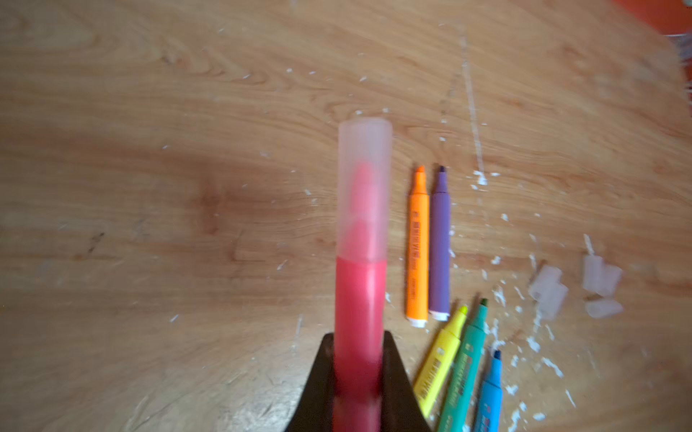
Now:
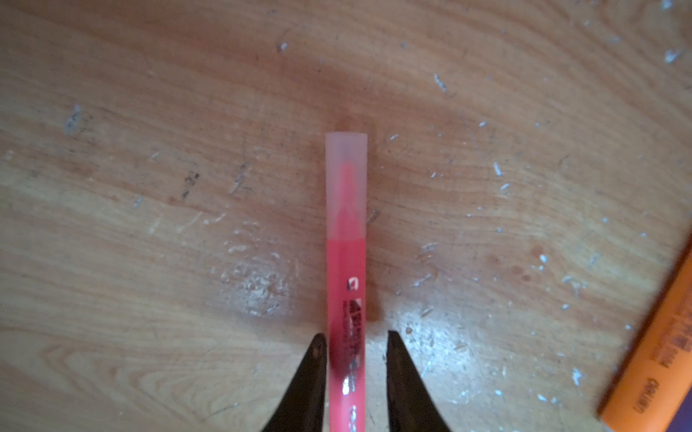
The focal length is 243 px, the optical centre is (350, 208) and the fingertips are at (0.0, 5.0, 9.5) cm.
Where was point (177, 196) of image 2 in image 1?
[84, 252]
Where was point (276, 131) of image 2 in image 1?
[165, 194]
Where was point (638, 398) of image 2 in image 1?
[412, 292]
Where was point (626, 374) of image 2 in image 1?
[408, 284]
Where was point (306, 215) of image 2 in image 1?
[194, 242]
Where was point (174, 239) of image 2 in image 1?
[81, 286]
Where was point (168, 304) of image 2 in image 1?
[73, 344]
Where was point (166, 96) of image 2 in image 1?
[73, 186]
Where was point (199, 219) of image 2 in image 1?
[105, 265]
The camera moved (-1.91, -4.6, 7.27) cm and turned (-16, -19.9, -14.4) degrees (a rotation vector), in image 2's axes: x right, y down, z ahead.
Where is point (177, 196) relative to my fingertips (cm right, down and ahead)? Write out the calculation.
Match in image 1: (84, 252)
Lens distortion: small, but non-square pixels can throw off triangulation
Depth ≈ 9.7 cm
Right of the camera = (x − centre x) × depth ÷ focal length = (177 − 350) × 9.7 ÷ 243 = -6.9 cm
Down from the camera = (y − centre y) × depth ÷ focal length = (196 − 208) × 9.7 ÷ 243 = -0.5 cm
Offset = (right, down, depth) − fingertips = (-6.9, -0.5, 9.7) − (0.0, 5.0, 9.5) = (-6.9, -5.5, 0.2) cm
If I closed now, would that point be between the fingertips? no
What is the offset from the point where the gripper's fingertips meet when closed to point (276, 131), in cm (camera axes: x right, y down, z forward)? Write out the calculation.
Match in image 1: (165, 194)
Lens distortion: small, but non-square pixels can throw off triangulation
Depth ≈ 9.4 cm
Right of the camera ≈ -2.9 cm
Down from the camera ≈ -2.8 cm
Offset = (right, down, depth) − fingertips = (-2.9, -2.8, 9.4) − (0.0, 5.0, 9.5) = (-2.9, -7.8, -0.1) cm
If I closed now, would that point be between the fingertips? no
